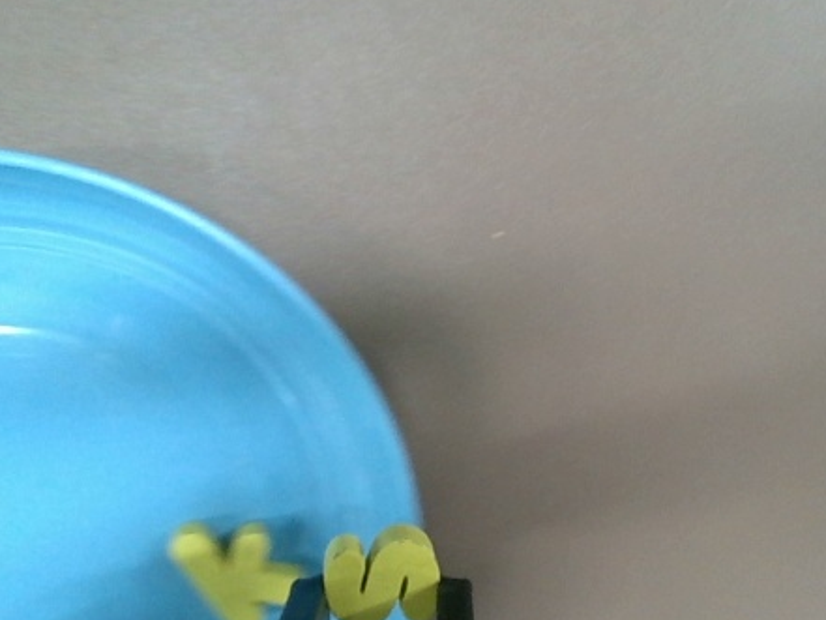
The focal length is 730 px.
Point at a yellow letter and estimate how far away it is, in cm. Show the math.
Location: (401, 572)
Edge pixels: (324, 584), (437, 569)
Apparent size = √((437 − 324)² + (584 − 569)²) = 114 px
True size ≈ 2.4 cm
Depth = focal length × true size / apparent size = 730 × 2.4 / 114 = 15.4 cm
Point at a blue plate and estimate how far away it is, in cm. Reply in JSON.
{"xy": [68, 371], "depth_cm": 17.1}
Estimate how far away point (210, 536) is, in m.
0.182
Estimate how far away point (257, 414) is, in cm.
18.0
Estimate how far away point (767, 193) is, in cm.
21.7
